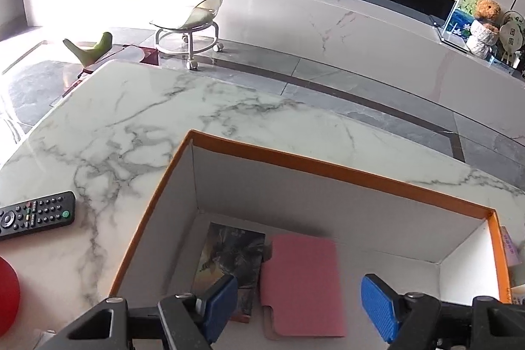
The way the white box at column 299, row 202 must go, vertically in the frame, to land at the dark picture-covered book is down.
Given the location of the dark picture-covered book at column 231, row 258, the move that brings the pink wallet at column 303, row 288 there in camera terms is 6.6 cm to the left, 2.8 cm up and 0.4 cm back.
